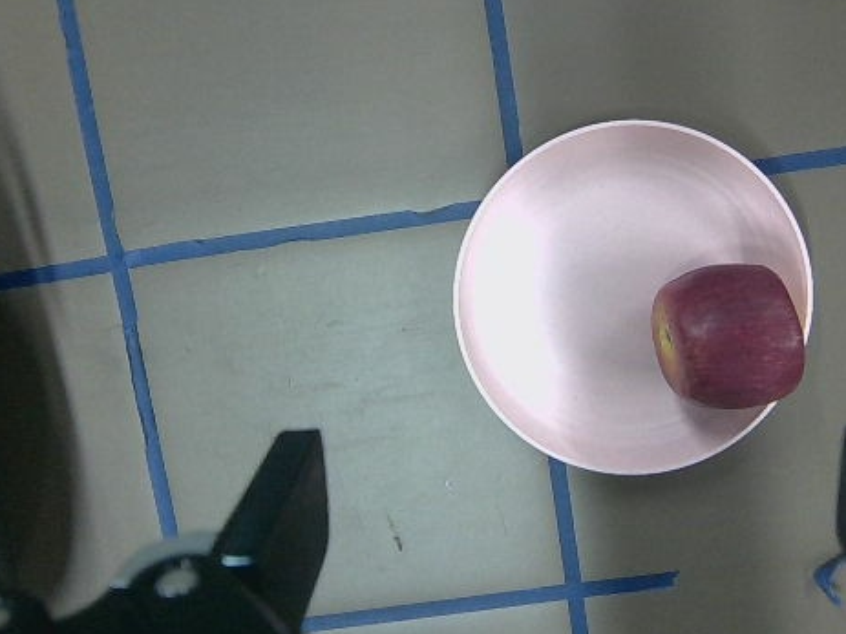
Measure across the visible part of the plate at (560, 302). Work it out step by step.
Actual size ≈ 19.8 cm
Edges: (633, 121), (633, 474)
Size in pixels = 474 - 121 = 353 px
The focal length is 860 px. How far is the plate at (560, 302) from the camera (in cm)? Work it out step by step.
Depth = focal length · actual size / size in pixels = 860 · 19.8 / 353 = 48.2 cm
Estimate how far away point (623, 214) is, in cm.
48.7
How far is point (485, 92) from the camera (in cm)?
48.5
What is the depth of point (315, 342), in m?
0.504
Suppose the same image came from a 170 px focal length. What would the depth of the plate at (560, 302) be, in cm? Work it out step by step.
Depth = focal length · actual size / size in pixels = 170 · 19.8 / 353 = 9.5 cm
